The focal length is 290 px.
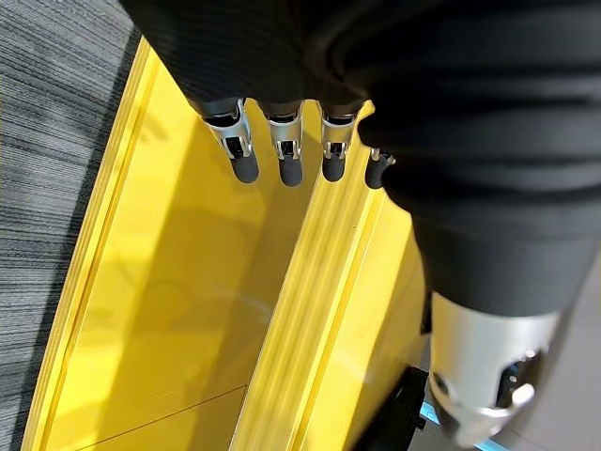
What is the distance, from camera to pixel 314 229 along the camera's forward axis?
0.173 metres

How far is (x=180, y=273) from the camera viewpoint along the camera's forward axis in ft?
1.440

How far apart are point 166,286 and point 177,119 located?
22.8 cm

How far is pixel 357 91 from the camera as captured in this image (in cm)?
6.0

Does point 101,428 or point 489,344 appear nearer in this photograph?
point 489,344

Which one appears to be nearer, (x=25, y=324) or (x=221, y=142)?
(x=221, y=142)

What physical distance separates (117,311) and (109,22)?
443mm

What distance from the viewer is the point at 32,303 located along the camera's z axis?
453 mm

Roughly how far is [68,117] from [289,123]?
1.600 feet

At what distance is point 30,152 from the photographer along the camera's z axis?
412mm

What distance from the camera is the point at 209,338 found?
528 millimetres

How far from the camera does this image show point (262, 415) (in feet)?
0.557

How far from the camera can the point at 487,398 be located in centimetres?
7.1

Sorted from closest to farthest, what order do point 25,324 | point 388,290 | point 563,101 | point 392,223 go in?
1. point 563,101
2. point 392,223
3. point 388,290
4. point 25,324

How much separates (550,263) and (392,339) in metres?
0.263

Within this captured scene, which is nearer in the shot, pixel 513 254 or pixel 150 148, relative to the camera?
pixel 513 254

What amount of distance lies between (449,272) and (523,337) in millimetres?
21

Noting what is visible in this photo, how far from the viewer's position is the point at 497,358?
0.066 metres

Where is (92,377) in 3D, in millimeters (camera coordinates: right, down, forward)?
(-269, 169, 370)

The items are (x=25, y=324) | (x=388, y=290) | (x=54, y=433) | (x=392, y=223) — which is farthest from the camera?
(x=25, y=324)

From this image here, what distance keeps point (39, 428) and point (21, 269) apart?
231 mm

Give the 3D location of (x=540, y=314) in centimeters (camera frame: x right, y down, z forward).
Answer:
(4.6, 1.4, 5.8)

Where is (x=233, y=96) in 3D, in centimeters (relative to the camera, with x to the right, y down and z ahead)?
(-1.9, -3.8, 7.7)
